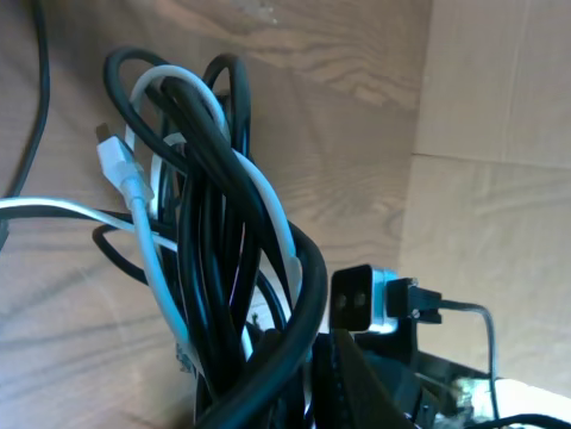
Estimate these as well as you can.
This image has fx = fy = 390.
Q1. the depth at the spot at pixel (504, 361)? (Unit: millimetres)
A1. 713 mm.

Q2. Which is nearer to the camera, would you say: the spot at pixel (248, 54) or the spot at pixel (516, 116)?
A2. The spot at pixel (248, 54).

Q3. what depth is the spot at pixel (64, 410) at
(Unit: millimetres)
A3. 301 mm.

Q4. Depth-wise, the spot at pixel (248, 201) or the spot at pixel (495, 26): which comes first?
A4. The spot at pixel (248, 201).

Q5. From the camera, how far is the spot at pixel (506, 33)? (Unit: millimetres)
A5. 660 mm.

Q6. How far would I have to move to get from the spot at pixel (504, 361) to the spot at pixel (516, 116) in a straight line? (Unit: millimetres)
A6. 461 mm.

